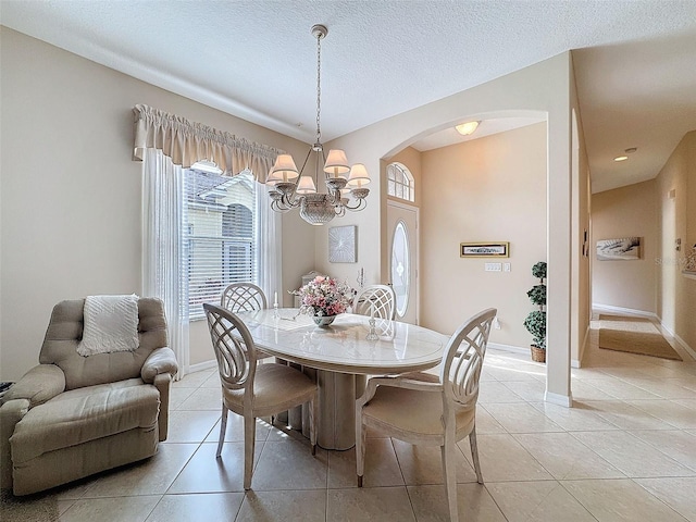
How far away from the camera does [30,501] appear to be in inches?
61.0

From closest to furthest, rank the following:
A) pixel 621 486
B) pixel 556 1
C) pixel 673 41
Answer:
pixel 621 486 < pixel 556 1 < pixel 673 41

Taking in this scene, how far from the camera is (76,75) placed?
2578mm

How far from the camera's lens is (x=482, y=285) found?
437 cm

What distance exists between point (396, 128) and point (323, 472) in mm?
3612

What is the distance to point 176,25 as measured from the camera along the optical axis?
2273 millimetres

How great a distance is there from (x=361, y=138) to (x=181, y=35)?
2.32 meters

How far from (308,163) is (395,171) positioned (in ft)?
4.47

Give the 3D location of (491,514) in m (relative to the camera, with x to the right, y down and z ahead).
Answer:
(0.72, 1.28, 1.49)

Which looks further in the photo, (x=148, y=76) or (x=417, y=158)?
(x=417, y=158)

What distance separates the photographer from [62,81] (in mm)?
2506

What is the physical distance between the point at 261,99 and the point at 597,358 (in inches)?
210

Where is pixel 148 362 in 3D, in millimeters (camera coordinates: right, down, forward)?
(-1410, 718, 2086)

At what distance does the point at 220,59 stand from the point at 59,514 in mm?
3330

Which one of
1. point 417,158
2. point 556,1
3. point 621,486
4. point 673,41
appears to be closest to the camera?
point 621,486

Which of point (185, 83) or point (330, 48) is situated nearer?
point (330, 48)

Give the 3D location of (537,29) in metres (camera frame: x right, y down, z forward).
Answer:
(1.48, -1.81, 2.31)

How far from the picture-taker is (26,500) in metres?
1.55

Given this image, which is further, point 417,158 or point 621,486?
point 417,158

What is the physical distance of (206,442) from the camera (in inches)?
82.7

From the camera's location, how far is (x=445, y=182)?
4727mm

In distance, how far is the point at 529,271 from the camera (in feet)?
13.0

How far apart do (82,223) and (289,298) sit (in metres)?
2.41
